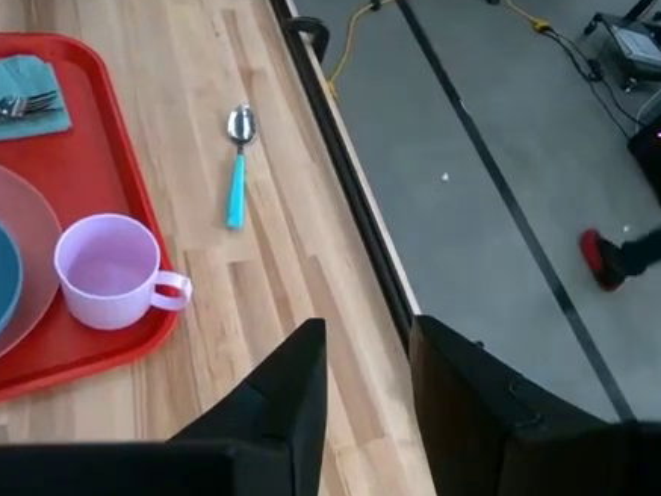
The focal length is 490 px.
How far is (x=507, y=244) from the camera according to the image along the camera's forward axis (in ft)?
6.486

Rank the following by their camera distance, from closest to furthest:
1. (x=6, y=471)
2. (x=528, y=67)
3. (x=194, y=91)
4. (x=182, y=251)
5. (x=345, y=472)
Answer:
1. (x=6, y=471)
2. (x=345, y=472)
3. (x=182, y=251)
4. (x=194, y=91)
5. (x=528, y=67)

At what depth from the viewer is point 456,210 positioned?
6.488 feet

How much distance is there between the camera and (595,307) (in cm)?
196.0

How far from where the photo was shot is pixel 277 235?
1.984 feet

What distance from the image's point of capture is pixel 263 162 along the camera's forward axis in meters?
0.657

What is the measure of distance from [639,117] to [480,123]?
1.178 meters

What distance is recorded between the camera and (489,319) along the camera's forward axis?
1.752 metres

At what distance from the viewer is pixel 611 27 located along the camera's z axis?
300.3 cm

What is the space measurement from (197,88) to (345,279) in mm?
340

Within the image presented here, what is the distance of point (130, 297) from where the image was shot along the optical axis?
418 mm

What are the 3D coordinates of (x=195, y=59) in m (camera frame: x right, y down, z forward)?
(-0.196, -0.274, 0.711)

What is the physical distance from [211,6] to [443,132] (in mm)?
1594

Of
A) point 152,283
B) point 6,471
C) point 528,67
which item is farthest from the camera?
point 528,67

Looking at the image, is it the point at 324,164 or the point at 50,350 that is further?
the point at 324,164

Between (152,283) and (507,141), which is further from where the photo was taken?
(507,141)

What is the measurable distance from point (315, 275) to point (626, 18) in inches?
138.03

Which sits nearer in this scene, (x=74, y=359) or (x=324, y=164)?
(x=74, y=359)

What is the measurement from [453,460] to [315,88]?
0.729 meters

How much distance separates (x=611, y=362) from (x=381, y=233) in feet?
5.269

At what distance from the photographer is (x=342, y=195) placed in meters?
0.673

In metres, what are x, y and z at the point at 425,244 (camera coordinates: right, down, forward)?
(0.353, -0.014, 1.832)

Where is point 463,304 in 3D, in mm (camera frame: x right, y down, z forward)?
(470, 201, 1749)
